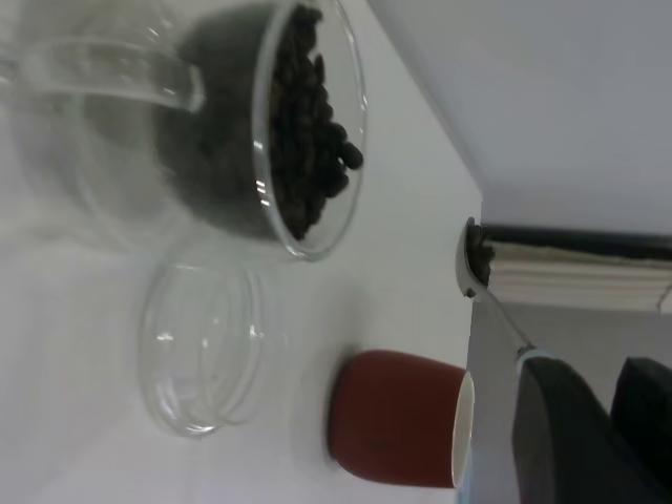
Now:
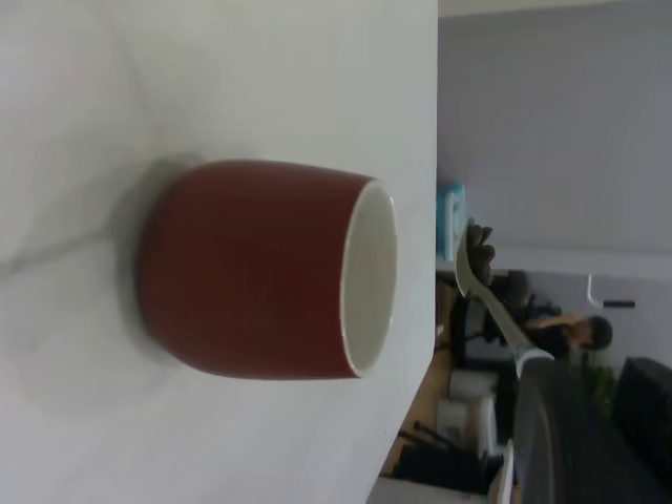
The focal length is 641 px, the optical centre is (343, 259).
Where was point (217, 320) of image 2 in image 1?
[377, 439]
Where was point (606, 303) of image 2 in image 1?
out of view
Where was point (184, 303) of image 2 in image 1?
[357, 428]
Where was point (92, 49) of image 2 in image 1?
[334, 289]
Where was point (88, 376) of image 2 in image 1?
[298, 461]
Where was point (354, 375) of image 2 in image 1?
[451, 483]
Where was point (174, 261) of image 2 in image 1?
[355, 403]
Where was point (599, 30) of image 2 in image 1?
[591, 333]
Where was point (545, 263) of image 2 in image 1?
out of view
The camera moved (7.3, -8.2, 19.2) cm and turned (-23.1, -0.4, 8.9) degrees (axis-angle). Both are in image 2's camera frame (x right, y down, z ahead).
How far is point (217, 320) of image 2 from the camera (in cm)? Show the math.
Match in image 1: (377, 439)
Lens distortion: small
With the camera's turn undone = (377, 439) rotated by (23.1, 0.4, -8.9) degrees = (387, 169)
Disparity in x = 387 - 217 = 170 px
Pixels from centre = 387 - 343 = 44 px
Depth = (focal length * move right - pixels from centre * move ahead) / disparity = (641 * 7.3 - 44 * 19.2) / 170 = (4679.3 - 844.8) / 170 = 3834.5 / 170 = 22.6 cm
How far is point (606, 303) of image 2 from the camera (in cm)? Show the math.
Match in image 1: out of view, so can't triangulate
Depth by eye ~ 283.1 cm
